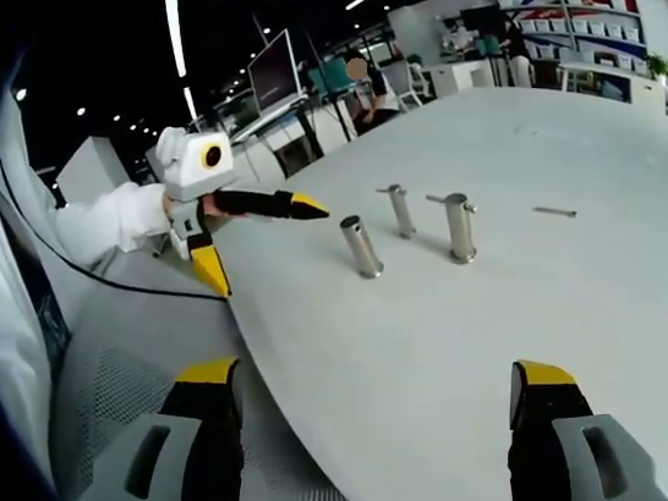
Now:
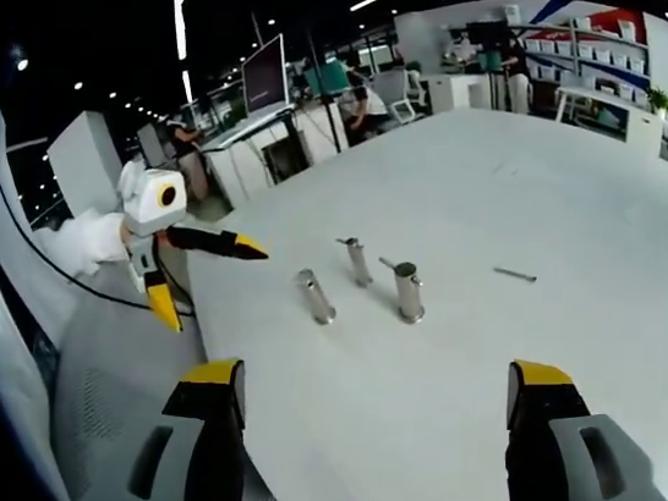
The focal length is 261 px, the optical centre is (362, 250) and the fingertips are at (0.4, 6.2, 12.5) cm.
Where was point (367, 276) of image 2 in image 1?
[411, 227]
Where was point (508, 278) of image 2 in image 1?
[548, 216]
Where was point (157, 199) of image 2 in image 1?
[201, 161]
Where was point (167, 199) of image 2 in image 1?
[211, 160]
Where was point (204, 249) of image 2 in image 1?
[256, 213]
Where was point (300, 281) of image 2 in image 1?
[347, 228]
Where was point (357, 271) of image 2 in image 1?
[400, 224]
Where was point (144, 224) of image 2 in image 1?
[187, 188]
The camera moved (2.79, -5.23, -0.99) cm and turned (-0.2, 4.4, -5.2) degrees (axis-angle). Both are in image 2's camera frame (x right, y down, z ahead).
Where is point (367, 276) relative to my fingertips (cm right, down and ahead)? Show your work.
Same point in image 1: (411, 227)
Lens distortion: small
Without the rotation = (411, 227) rotated by (0.2, -4.4, 5.2) degrees = (392, 230)
Parallax in y = 230 − 276 = -46 px
Pixels from centre = 230 − 250 = -20 px
Depth = (focal length × move down − pixels from centre × move ahead) ÷ parallax = (261 × (-5.23) − (-20) × (-0.99)) ÷ (-46) = (-1365.03 − 19.8) ÷ (-46) = -1384.83 ÷ (-46) = 30.1 cm
Right of the camera = (x − centre x) × depth ÷ focal length = (367 − 362) × 30.1 ÷ 261 = 0.6 cm
Down from the camera = (y − centre y) × depth ÷ focal length = (276 − 250) × 30.1 ÷ 261 = 3.0 cm
From the fingertips = (right, down, depth) − fingertips = (0.6, 3.0, 30.1) − (0.4, 6.2, 12.5) = (0.2, -3.2, 17.6) cm
If I closed now, would that point be between the fingertips? no
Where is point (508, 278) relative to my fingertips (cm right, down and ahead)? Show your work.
Same point in image 1: (548, 216)
Lens distortion: too large to triangulate
Depth ≈ 25.6 cm
Right of the camera ≈ 16.1 cm
Down from the camera ≈ 3.1 cm
From the fingertips = (right, down, depth) − fingertips = (16.1, 3.1, 25.6) − (0.4, 6.2, 12.5) = (15.7, -3.1, 13.1) cm
If I closed now, would that point be between the fingertips? no
